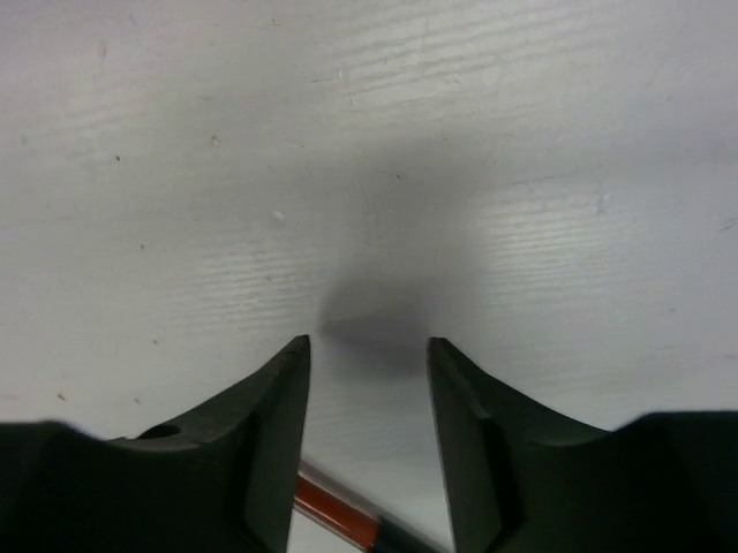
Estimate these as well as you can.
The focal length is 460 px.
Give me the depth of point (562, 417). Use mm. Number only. 83
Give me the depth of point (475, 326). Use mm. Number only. 157
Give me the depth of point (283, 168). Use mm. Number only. 145
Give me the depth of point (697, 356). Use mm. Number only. 155
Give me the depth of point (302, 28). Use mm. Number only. 133
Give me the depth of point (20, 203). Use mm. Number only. 155
